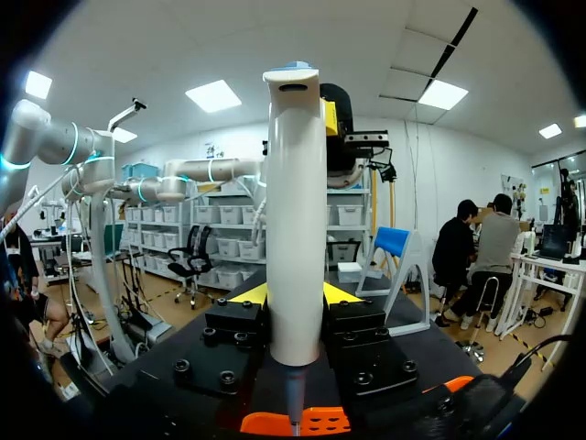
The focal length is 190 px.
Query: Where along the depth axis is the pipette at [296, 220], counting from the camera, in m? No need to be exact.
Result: 0.10 m.
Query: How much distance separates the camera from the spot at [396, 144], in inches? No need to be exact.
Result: 100 in.
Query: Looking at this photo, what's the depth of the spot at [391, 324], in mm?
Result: 429 mm.
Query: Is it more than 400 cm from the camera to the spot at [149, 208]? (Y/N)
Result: N.
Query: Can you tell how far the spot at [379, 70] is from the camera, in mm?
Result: 1524 mm.
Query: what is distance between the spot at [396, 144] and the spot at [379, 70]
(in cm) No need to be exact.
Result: 130 cm.
